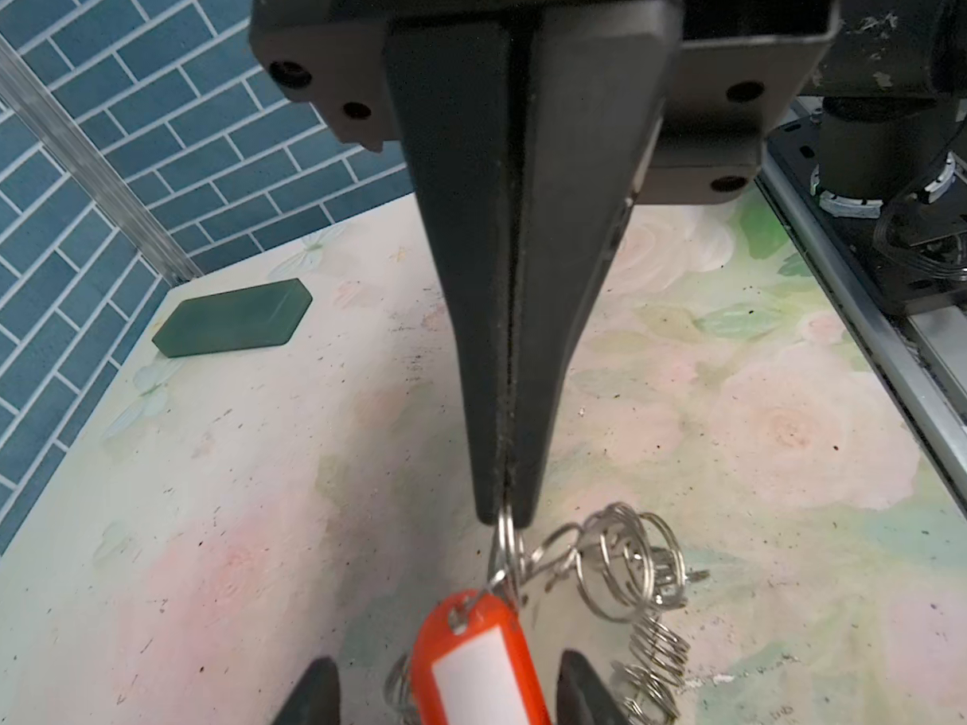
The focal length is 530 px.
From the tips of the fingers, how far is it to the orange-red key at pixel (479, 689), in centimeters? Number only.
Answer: 1.4
